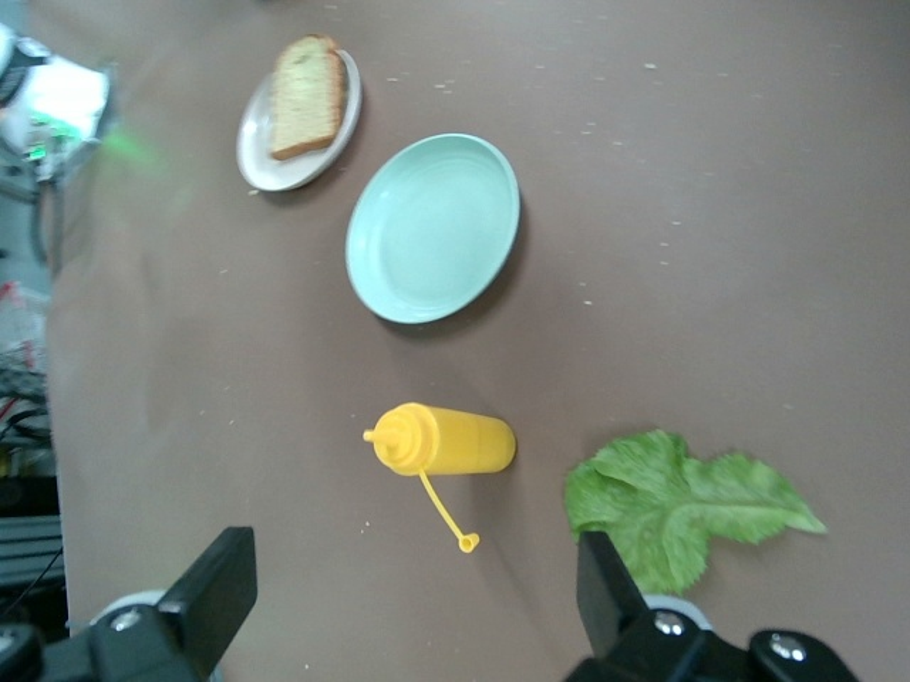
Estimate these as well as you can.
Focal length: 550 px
Out of the toast and the plate at pixel (434, 220), which is bigger in real life?

plate

Hey, the place where the toast at pixel (307, 78) is: how would the green lettuce leaf at pixel (656, 498) have to move to get there, in the camera's left/right, up/down and forward/back? I need it in mm. No need to be exact.

left 332, up 443, forward 276

If the yellow squeeze bottle at pixel (418, 439) marks the destination, how far should the plate at pixel (434, 220) travel left/right, up/down and forward/back as the camera sees it? I need it in mm. No need to be exact.

left 0, down 188, back 216

